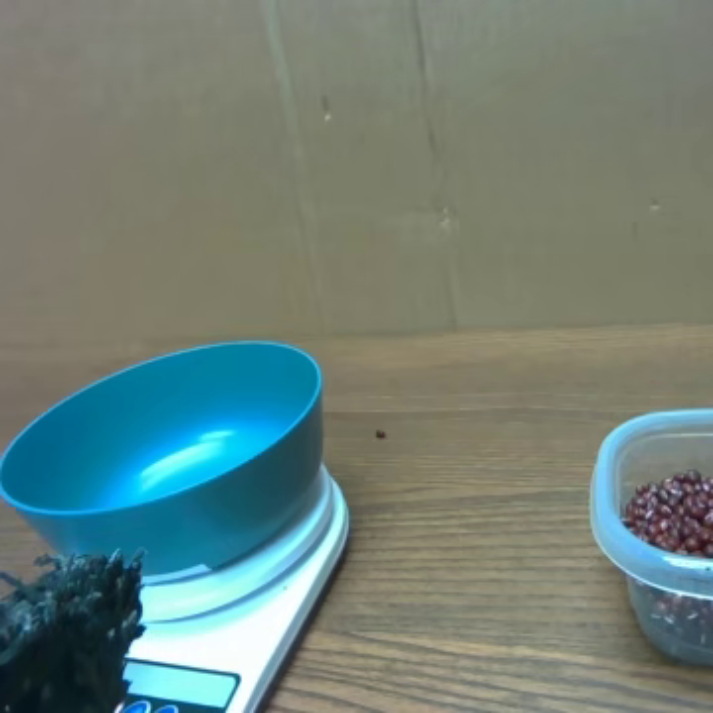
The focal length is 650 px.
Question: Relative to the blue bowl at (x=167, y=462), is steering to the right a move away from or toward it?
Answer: Away from

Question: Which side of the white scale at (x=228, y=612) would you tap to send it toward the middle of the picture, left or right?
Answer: Left

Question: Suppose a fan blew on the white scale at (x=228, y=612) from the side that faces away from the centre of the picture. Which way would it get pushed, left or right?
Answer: Right

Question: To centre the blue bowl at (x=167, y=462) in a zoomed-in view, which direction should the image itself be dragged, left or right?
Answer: Right

